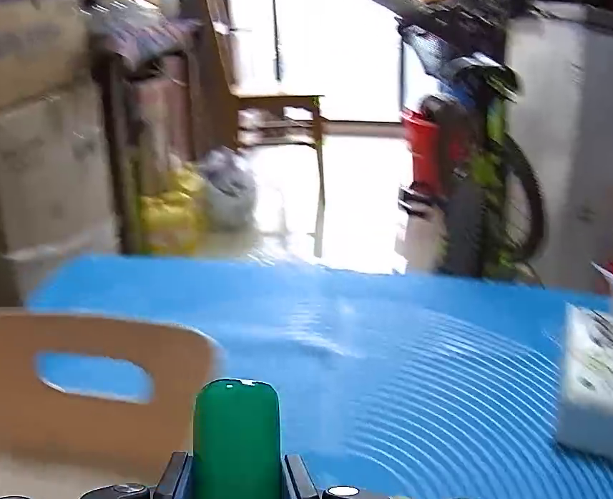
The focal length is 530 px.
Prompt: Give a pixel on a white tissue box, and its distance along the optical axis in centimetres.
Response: (609, 395), 32.7 centimeters

